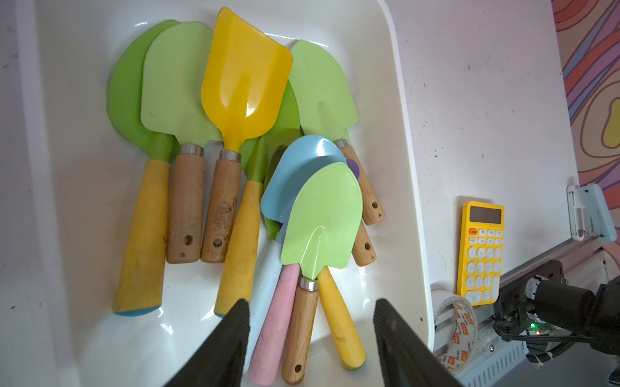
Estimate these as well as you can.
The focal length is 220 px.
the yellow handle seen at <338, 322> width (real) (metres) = 0.023
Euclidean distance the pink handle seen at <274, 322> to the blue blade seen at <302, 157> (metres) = 0.138
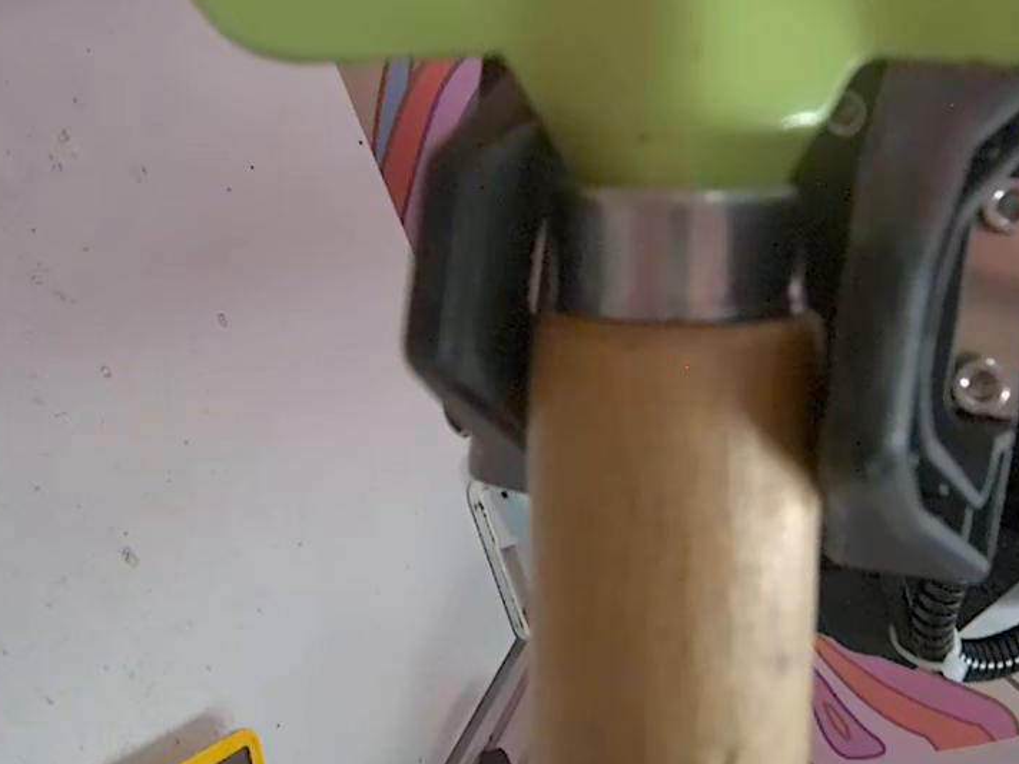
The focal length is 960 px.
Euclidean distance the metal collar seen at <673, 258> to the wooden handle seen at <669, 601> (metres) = 0.023
